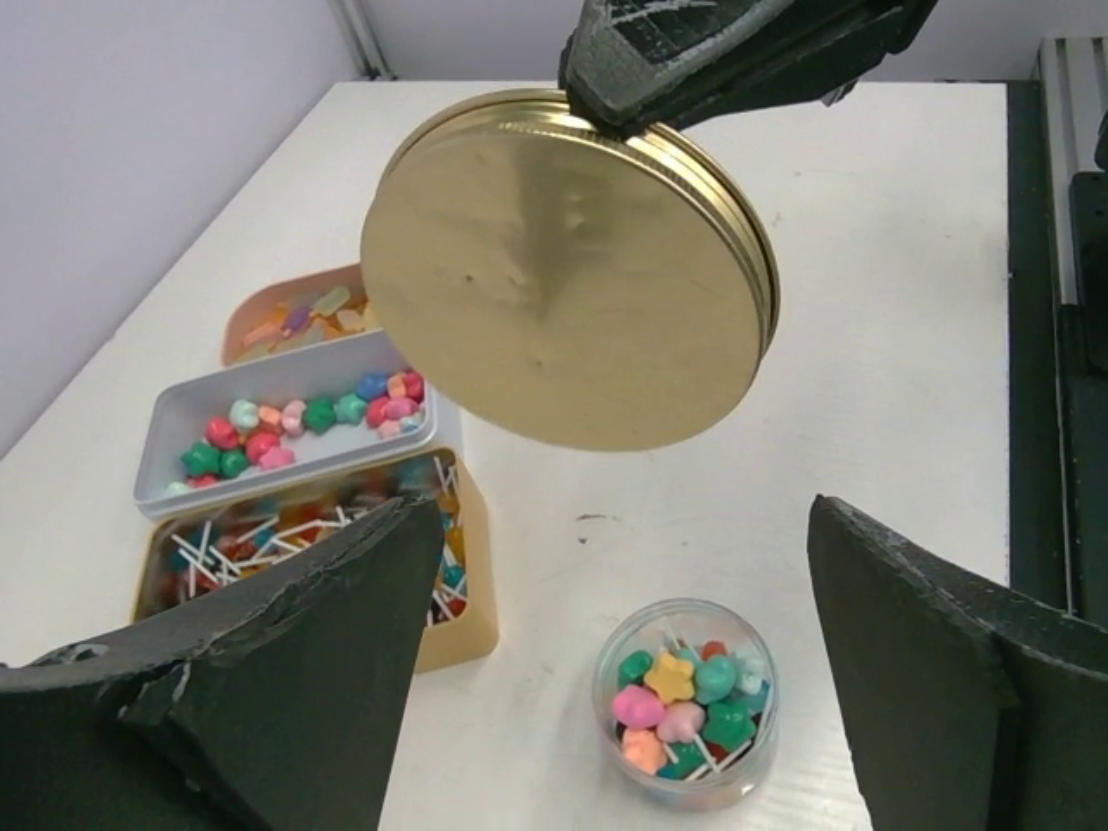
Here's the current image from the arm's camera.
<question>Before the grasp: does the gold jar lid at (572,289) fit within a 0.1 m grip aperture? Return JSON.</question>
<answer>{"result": true}</answer>
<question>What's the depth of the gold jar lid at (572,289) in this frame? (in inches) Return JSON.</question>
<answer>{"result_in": 5.5}</answer>
